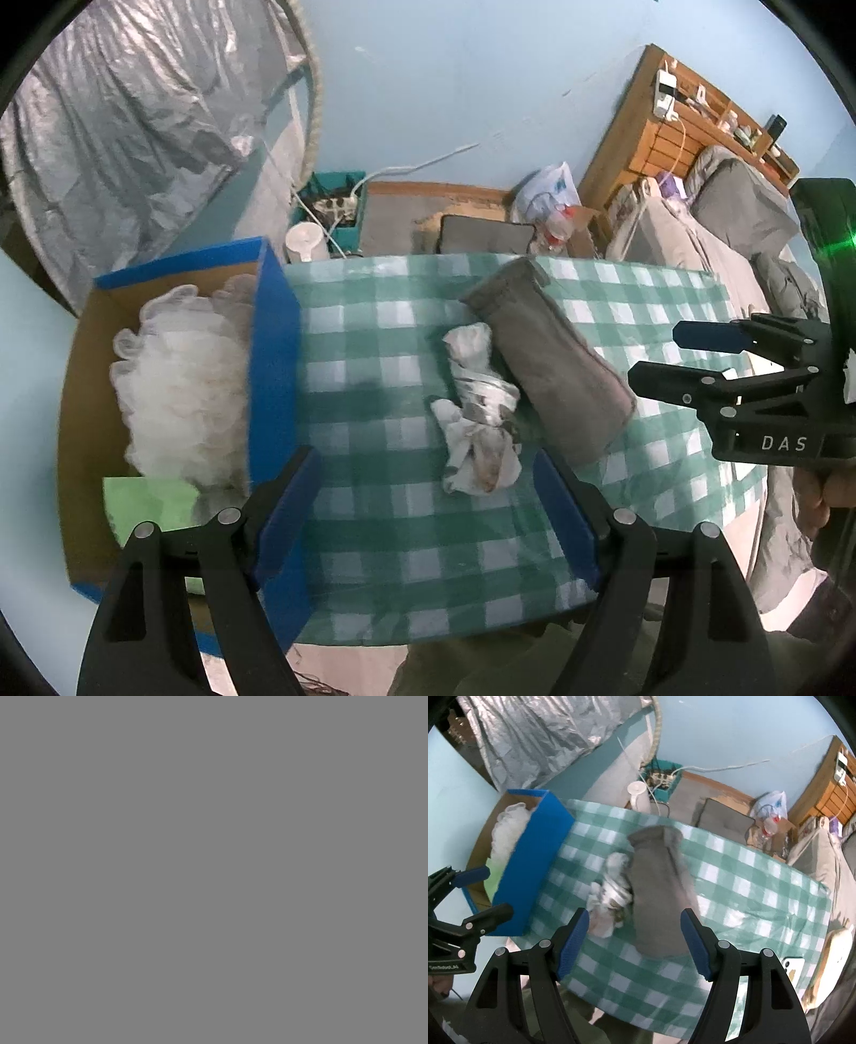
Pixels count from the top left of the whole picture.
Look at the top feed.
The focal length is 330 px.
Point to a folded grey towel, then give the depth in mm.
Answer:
(551, 363), 273 mm

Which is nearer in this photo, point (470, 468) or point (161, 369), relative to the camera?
point (161, 369)

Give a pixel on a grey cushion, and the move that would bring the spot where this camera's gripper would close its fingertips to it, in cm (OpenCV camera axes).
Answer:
[480,234], offset (16.6, -40.9, 79.3)

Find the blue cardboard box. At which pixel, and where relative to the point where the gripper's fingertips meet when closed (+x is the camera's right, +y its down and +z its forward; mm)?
[272, 363], offset (-113, -32, 94)

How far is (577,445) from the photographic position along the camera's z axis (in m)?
0.266

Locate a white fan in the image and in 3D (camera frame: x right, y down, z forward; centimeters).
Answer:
[305,240], at (-36.3, -36.1, 89.9)

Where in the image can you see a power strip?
(331, 204)

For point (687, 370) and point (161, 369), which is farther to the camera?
point (161, 369)

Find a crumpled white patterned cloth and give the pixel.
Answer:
(479, 412)

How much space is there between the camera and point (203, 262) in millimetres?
220

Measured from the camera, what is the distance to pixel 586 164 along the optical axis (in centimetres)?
110.0

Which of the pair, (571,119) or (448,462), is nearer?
(448,462)

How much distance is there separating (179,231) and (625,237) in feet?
4.086

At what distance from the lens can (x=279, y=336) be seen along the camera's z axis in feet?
0.805

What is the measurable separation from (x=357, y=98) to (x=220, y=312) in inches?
42.87

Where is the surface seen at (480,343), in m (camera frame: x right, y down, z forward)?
(0.045, -0.014, 0.268)

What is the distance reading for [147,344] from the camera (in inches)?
6.62

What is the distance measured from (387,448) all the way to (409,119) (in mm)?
1172

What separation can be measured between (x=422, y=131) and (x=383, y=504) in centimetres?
123.9

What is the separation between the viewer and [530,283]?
0.934ft

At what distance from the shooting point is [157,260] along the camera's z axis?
0.205 meters

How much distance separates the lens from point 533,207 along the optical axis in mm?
1137

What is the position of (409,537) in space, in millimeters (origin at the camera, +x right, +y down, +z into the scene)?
(-14, 152, 251)
